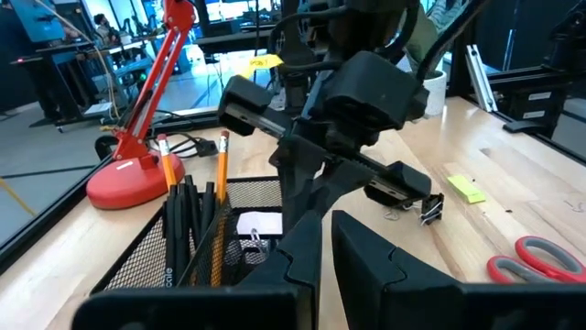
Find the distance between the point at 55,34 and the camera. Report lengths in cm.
314.0 cm.
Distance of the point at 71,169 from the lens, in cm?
251.7 cm.
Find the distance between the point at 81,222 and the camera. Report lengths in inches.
16.2 in.
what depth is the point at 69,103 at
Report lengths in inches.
135.1 in.
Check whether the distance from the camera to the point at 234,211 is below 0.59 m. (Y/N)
Y.
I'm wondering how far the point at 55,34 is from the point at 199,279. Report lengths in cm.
414.1 cm.
